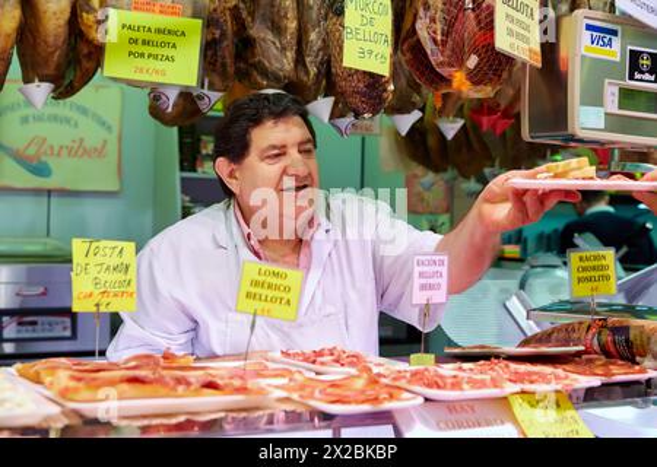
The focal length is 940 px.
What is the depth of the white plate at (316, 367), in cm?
189.8
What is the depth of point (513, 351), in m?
2.145
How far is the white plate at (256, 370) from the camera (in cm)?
192.4
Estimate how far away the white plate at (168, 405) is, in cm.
146.1
